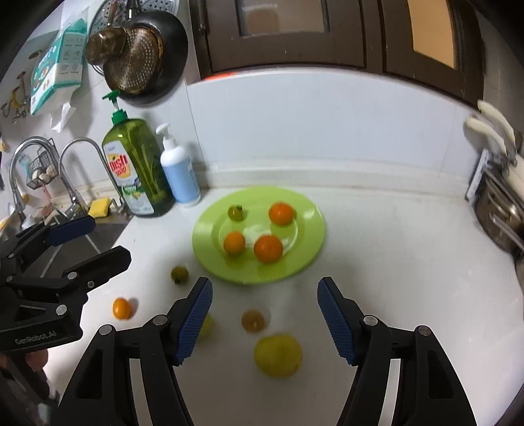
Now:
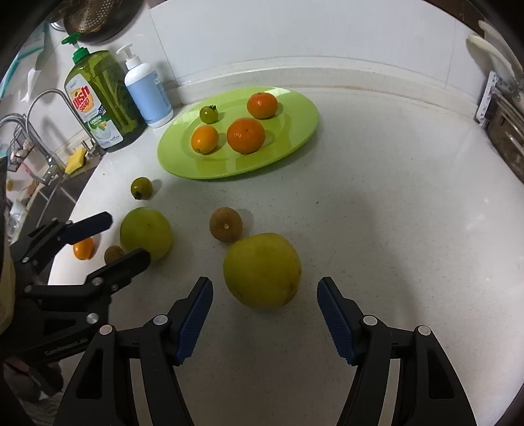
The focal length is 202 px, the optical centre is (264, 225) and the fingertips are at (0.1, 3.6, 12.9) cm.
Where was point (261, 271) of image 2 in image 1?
[279, 359]
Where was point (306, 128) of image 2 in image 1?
[315, 243]
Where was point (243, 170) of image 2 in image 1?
[266, 280]
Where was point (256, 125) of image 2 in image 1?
[277, 241]
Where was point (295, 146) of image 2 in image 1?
[305, 262]
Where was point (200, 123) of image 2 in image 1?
[227, 219]
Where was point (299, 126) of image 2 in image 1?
[310, 237]
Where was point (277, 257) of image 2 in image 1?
[290, 351]
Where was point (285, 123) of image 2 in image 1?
[299, 231]
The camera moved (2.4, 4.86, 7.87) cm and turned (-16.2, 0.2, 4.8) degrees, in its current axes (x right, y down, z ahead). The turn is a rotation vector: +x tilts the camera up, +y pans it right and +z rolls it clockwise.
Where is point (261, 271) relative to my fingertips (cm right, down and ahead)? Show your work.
In image 1: (279, 359)
Lens distortion: too large to triangulate
Depth ≈ 10.9 cm
Right of the camera = (x - centre x) × depth / focal length = (261 - 264) × 10.9 / 202 = -0.2 cm
Down from the camera = (y - centre y) × depth / focal length = (271 - 225) × 10.9 / 202 = 2.5 cm
From the fingertips = (right, down, depth) - fingertips = (-0.2, 2.5, 10.9) - (0.1, 3.6, 12.9) = (-0.3, -1.1, -2.0) cm
Would closing now pinch that exact spot? maybe
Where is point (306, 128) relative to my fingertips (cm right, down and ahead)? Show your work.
In image 1: (315, 243)
Lens distortion: too large to triangulate
Depth ≈ 20.9 cm
Right of the camera ≈ 4.8 cm
Down from the camera ≈ -11.1 cm
From the fingertips = (right, down, depth) - fingertips = (4.8, -11.1, 20.9) - (0.1, 3.6, 12.9) = (4.7, -14.7, 8.0) cm
Would closing now pinch that exact spot? no
